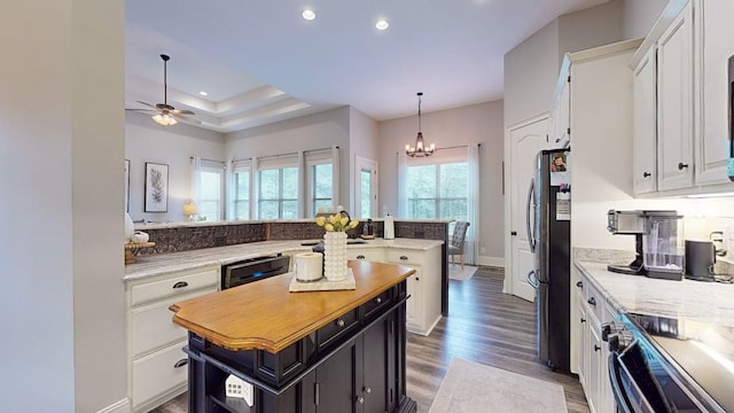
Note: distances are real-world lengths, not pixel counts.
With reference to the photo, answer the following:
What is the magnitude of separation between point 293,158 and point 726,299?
6.73 meters

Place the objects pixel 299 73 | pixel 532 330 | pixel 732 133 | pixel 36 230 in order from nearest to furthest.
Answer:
pixel 732 133, pixel 36 230, pixel 532 330, pixel 299 73

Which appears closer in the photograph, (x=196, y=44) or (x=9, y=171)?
(x=9, y=171)

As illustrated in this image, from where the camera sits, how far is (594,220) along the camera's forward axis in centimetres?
211

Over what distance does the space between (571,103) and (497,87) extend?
3639 millimetres

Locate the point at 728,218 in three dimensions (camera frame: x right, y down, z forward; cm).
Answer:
(204, 7, 163)

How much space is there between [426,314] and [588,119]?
2211 mm

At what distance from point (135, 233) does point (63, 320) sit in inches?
33.5

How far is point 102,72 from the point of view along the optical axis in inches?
68.6

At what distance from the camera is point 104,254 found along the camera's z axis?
68.2 inches

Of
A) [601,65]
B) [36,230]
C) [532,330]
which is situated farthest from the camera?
[532,330]

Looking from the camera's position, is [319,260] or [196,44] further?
[196,44]

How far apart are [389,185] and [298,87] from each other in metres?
3.12

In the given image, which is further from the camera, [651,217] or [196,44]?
[196,44]

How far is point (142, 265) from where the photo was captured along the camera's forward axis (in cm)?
210

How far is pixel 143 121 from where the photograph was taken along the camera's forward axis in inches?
244

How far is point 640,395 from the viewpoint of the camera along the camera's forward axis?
0.81 meters

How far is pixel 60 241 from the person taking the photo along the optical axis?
1.64 metres

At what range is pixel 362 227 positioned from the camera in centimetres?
378

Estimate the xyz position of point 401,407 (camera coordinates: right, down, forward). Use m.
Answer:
(0.22, 1.25, 1.79)

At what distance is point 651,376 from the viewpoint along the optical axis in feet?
2.66

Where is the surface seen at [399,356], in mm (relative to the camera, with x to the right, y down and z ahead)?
(204, 935, 1808)

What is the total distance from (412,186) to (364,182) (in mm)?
1182
